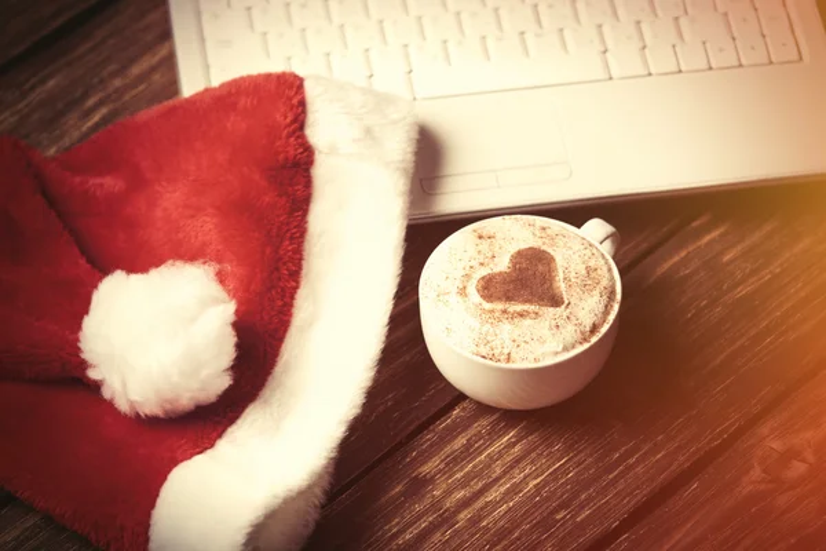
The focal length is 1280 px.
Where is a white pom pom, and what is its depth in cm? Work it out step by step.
Pixel: (160, 339)
Edge pixels: (94, 379), (229, 298)
Apparent size = sqrt((229 - 94)^2 + (379 - 298)^2) = 157 px
Physical size ≈ 7.0 cm
Depth = focal length * physical size / apparent size = 1280 * 7.0 / 157 = 57.1 cm
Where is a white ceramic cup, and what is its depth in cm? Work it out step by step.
Pixel: (529, 375)
Edge pixels: (461, 391), (621, 284)
Apparent size = sqrt((621 - 461)^2 + (391 - 284)^2) = 192 px
Physical size ≈ 8.9 cm
Depth = focal length * physical size / apparent size = 1280 * 8.9 / 192 = 59.3 cm
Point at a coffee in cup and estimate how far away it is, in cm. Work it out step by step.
Pixel: (519, 302)
Edge pixels: (427, 342), (613, 262)
Apparent size = sqrt((613 - 427)^2 + (342 - 262)^2) = 202 px
Physical size ≈ 9.3 cm
Depth = focal length * physical size / apparent size = 1280 * 9.3 / 202 = 58.9 cm
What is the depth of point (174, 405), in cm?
57.2
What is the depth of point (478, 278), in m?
0.59
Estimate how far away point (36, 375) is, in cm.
59.4
